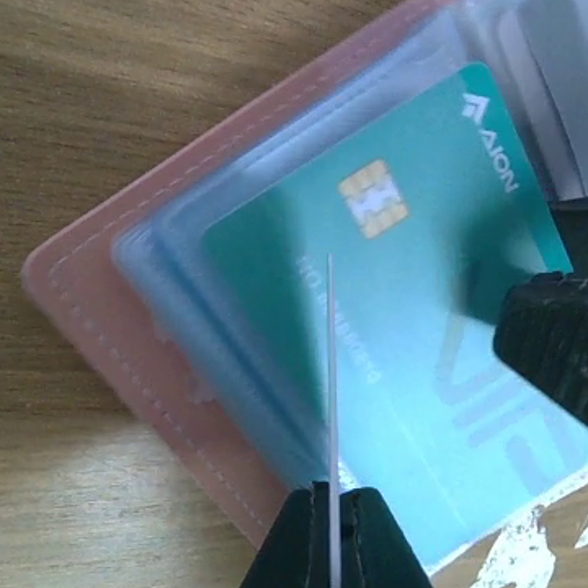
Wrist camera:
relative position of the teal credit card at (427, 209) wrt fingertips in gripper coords The move is 0.015 meters to the right, 0.039 meters up and 0.033 meters forward.
